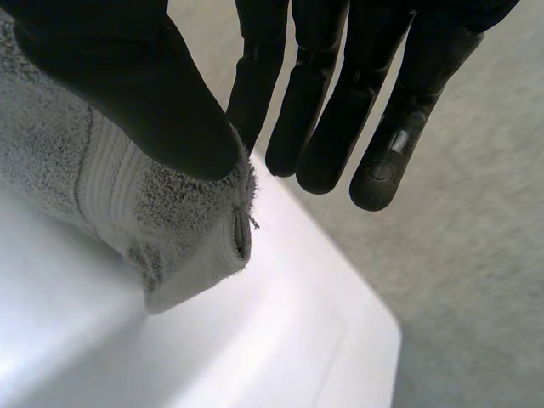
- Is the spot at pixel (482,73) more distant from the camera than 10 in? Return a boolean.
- True
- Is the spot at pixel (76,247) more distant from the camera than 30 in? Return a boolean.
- False
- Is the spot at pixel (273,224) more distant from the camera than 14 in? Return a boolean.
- True
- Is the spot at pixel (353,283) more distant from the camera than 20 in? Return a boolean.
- True
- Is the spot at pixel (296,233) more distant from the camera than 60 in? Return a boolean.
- False
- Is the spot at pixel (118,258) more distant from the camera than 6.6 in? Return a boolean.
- True
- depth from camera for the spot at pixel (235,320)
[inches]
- Close to 17.4 in.
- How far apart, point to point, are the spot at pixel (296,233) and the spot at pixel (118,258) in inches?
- Roughly 14.7 in.
